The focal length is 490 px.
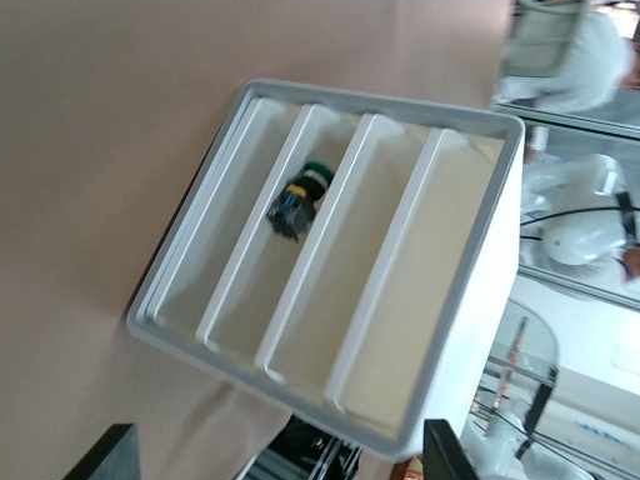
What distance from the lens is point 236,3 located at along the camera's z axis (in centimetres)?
47.8

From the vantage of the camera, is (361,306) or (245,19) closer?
(361,306)

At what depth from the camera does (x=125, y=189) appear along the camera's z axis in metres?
0.433

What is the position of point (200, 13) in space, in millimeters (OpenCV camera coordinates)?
(-110, -208, 445)

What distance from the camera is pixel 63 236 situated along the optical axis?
39.4 centimetres

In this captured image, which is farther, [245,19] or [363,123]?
[245,19]

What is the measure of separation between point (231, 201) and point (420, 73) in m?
0.580

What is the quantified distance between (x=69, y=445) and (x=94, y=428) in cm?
2.7

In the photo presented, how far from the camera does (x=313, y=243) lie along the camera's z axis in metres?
0.426

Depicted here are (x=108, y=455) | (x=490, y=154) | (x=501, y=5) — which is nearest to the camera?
(x=108, y=455)

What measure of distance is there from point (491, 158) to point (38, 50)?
359 mm

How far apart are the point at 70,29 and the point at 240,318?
0.873ft

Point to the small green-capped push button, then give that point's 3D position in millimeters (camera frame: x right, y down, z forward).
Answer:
(300, 200), at (-19, -37, 465)

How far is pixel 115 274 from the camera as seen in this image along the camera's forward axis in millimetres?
452

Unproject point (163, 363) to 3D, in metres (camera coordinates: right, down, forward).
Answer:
(-0.179, 0.140, 0.546)

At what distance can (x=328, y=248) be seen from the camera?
43.5cm

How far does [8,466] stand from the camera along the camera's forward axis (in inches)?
16.16

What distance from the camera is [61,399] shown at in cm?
43.9
